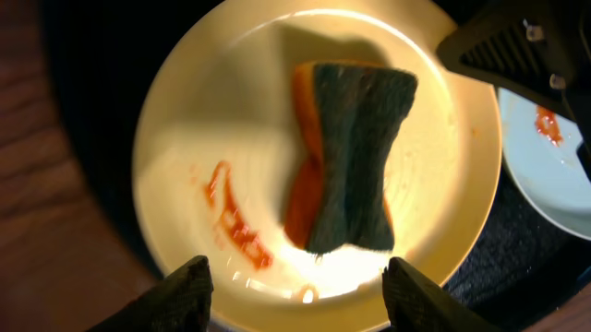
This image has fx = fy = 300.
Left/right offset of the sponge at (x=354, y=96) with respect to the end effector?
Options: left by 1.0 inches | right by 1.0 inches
right by 1.0 inches
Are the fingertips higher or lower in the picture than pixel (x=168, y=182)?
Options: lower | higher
lower
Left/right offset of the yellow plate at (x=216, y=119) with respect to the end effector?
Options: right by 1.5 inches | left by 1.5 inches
left by 1.5 inches
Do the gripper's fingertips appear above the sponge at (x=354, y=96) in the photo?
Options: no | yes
no
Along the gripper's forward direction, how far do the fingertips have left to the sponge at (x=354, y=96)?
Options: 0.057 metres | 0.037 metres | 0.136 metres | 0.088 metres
0.057 metres
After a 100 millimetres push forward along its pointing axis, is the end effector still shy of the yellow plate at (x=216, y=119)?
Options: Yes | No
No
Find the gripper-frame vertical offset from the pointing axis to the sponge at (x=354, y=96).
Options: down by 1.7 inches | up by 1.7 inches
up by 1.7 inches
